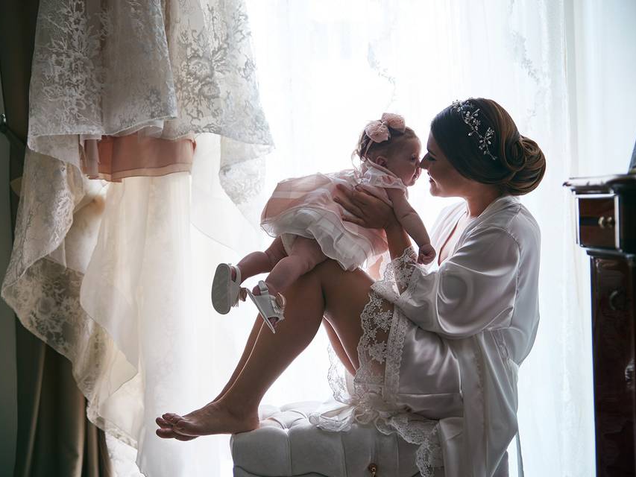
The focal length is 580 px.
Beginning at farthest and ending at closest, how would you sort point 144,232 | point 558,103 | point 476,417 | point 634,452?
point 558,103 > point 144,232 > point 476,417 > point 634,452

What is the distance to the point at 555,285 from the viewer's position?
2.05 metres

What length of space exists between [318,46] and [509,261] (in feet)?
3.26

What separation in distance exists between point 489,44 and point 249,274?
1206mm

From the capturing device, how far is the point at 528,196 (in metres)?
2.07

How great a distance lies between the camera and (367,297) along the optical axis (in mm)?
1395

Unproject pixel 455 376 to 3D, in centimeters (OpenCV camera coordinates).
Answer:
(33, 33, 136)

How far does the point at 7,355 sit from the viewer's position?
78.8 inches

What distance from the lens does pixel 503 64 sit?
199 cm

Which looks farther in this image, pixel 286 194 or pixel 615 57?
pixel 615 57

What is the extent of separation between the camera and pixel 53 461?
1764 mm

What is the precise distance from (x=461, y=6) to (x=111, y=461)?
6.19 feet

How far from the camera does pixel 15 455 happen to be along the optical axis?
1.96 metres

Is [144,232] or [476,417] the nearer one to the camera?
[476,417]

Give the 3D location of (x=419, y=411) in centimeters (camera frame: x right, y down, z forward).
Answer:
(24, 41, 136)

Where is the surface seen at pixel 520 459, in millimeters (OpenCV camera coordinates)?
(538, 586, 1523)

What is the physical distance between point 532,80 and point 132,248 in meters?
1.45

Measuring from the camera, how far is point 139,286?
5.63 ft

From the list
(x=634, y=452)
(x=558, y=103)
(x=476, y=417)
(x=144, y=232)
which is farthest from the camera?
(x=558, y=103)

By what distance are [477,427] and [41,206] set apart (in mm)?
1290

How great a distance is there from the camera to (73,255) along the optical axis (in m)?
1.76

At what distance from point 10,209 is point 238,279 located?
1.09 meters
